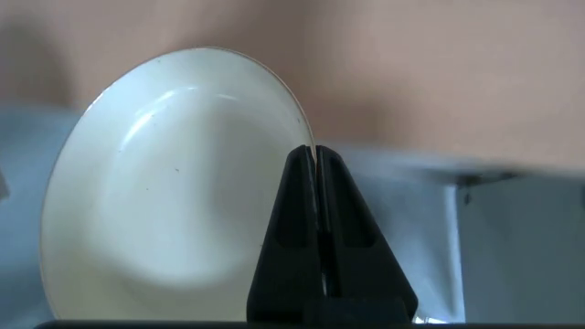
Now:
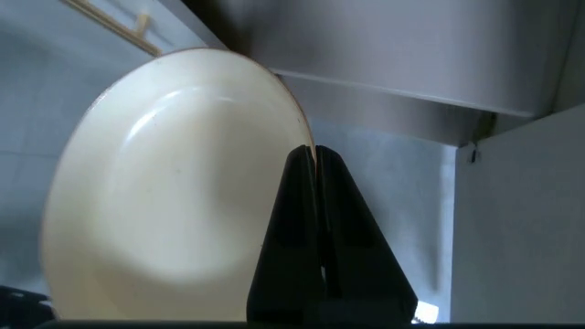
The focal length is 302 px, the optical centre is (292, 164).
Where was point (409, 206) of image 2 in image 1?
[424, 236]
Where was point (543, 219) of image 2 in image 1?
[515, 252]
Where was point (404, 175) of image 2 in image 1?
[416, 210]
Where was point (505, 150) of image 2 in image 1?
[490, 196]
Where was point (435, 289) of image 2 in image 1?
[454, 309]
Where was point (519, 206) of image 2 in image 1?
[502, 241]
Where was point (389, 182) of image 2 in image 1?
[404, 217]
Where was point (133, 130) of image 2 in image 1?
moved
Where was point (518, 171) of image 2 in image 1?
[499, 214]
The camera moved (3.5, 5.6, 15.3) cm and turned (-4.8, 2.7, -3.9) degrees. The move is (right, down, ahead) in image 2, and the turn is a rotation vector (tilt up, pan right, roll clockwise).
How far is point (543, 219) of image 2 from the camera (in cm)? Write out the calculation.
Same point in image 1: (515, 252)
Lens distortion: small
With the camera's turn undone = (515, 252) rotated by (4.8, -2.7, 3.9) degrees = (484, 236)
Shift in x = 484 - 543 = -59 px
Pixels from centre = 484 - 292 = 192 px
Depth = (focal length * move right - pixels from centre * move ahead) / shift = (302 * 3.5 - 192 * 15.3) / (-59) = (1057 - 2937.6) / (-59) = -1880.6 / (-59) = 31.9 cm
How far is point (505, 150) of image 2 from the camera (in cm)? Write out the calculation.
Same point in image 1: (490, 196)
Lens distortion: small
With the camera's turn undone = (490, 196) rotated by (4.8, -2.7, 3.9) degrees = (467, 182)
Shift in x = 467 - 505 = -38 px
Pixels from centre = 467 - 292 = 175 px
Depth = (focal length * move right - pixels from centre * move ahead) / shift = (302 * 3.5 - 175 * 15.3) / (-38) = (1057 - 2677.5) / (-38) = -1620.5 / (-38) = 42.6 cm
